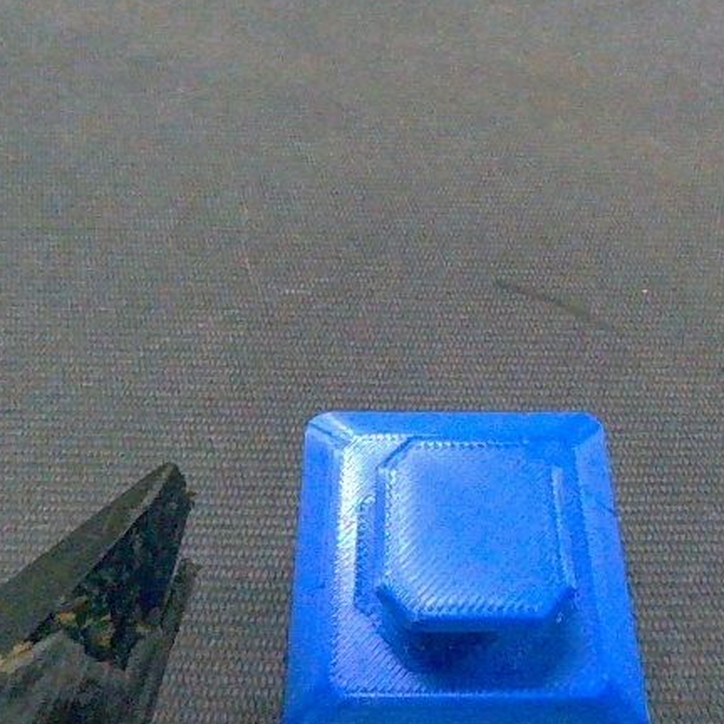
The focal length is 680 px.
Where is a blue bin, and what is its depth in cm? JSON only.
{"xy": [463, 605], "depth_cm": 6.9}
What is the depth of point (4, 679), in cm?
6.1
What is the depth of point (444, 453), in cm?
8.3
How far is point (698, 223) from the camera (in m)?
0.222
